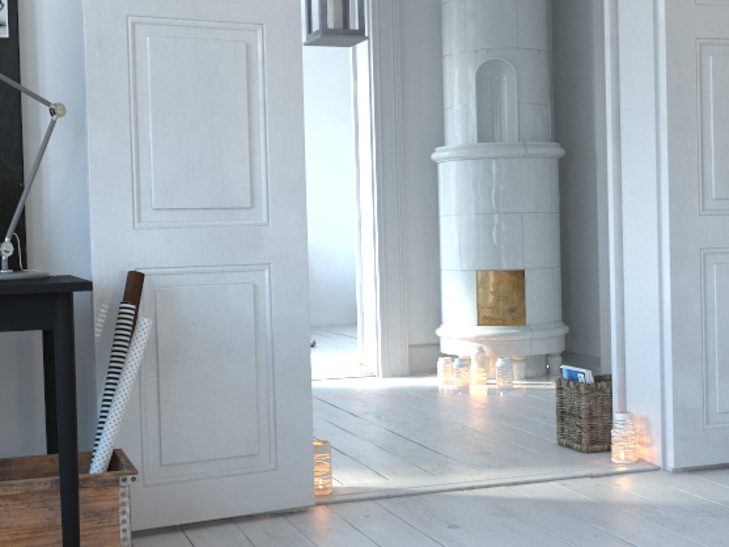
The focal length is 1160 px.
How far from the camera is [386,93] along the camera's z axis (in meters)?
6.85

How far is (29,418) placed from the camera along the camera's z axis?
3.37 meters

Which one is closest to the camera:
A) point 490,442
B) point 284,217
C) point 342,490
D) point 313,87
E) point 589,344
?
point 284,217

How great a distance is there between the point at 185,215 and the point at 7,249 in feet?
1.77

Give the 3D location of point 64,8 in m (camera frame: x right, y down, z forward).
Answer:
(-0.87, -0.77, 3.37)

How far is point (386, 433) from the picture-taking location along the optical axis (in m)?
4.94

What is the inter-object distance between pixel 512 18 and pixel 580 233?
1367 millimetres

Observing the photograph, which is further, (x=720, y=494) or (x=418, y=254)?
(x=418, y=254)

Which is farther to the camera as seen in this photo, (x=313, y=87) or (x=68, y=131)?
(x=313, y=87)

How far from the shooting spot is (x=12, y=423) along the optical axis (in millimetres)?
3353

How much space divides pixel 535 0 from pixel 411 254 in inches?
64.6

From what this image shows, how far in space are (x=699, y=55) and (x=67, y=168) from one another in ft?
7.02

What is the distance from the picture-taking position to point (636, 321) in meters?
4.18

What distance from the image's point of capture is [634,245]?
4.17m

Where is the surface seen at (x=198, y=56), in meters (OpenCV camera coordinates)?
(-0.48, -0.63, 3.37)

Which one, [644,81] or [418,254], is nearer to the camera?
[644,81]

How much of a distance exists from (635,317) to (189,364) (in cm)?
169

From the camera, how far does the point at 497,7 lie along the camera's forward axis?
6.52 metres

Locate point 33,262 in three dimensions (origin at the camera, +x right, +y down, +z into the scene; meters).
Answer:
(-0.96, -0.03, 3.36)

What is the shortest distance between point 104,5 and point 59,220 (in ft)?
2.07

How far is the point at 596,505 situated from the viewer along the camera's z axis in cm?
356

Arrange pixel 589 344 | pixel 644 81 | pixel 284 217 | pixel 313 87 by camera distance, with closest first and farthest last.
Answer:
1. pixel 284 217
2. pixel 644 81
3. pixel 589 344
4. pixel 313 87

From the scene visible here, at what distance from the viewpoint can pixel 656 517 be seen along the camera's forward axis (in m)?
3.40
